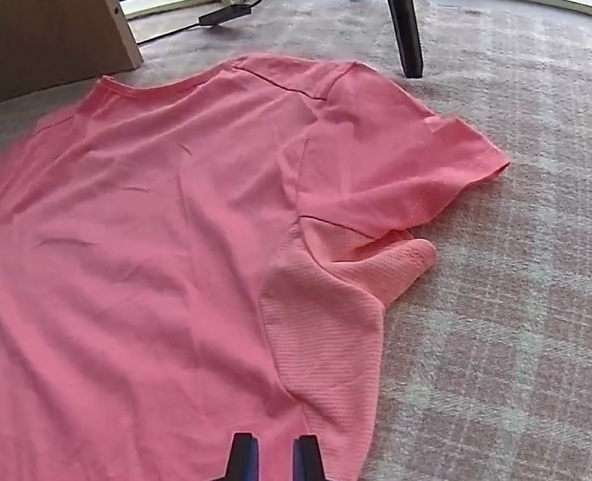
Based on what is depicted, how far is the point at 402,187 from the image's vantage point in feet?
0.771

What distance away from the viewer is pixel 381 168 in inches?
9.97

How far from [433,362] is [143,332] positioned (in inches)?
6.34

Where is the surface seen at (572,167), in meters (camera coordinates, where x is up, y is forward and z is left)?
(0.053, 0.237, -0.170)

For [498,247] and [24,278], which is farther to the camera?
[24,278]

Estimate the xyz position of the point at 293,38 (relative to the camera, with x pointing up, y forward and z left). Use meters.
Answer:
(0.191, 0.388, 0.001)

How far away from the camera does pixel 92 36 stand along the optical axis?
0.428 m

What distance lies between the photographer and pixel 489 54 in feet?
1.032

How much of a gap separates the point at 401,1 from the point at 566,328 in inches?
9.31

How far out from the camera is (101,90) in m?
0.403

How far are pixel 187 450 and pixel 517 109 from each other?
0.296m

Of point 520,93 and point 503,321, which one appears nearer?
point 503,321

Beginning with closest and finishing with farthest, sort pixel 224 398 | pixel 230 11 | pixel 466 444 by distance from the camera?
pixel 466 444 < pixel 224 398 < pixel 230 11

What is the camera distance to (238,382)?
21.4 cm

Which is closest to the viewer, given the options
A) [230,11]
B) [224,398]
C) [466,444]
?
[466,444]

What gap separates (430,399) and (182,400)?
12.6 centimetres

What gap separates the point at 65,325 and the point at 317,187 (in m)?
0.186

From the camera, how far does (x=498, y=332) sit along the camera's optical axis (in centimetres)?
19.5

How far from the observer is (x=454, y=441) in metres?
0.173

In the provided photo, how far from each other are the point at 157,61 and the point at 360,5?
0.711 feet

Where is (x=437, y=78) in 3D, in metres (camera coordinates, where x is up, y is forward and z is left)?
(0.124, 0.308, -0.104)

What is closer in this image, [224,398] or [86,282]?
[224,398]

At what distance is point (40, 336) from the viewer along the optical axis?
0.266 metres
